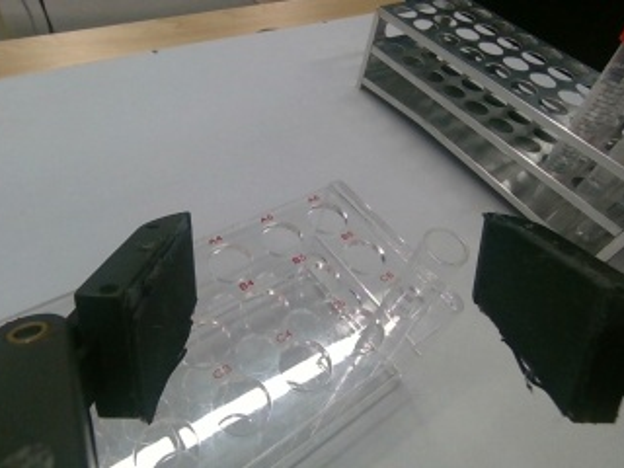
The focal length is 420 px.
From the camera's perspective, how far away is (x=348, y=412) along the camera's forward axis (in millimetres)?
201

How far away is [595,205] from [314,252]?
0.20 metres

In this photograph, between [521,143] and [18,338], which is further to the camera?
[521,143]

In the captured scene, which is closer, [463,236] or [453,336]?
[453,336]

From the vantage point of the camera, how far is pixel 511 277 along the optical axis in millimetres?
91

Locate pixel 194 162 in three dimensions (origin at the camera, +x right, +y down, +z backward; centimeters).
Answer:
(-8.3, -5.0, -29.4)

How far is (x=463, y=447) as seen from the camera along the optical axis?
20.1 centimetres

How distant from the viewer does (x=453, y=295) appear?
0.17m

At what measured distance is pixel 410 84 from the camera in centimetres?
36.8

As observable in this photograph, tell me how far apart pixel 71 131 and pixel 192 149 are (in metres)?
0.09

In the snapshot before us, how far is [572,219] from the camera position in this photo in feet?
0.94

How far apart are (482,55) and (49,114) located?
320 mm

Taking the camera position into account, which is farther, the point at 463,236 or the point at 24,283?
the point at 463,236

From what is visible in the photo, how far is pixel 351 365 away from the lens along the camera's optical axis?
0.14m

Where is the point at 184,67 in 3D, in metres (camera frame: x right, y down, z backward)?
(-0.113, -0.148, -0.369)

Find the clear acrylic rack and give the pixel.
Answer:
(270, 293)

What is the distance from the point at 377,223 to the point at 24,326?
0.471 feet

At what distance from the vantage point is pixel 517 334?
0.291 feet
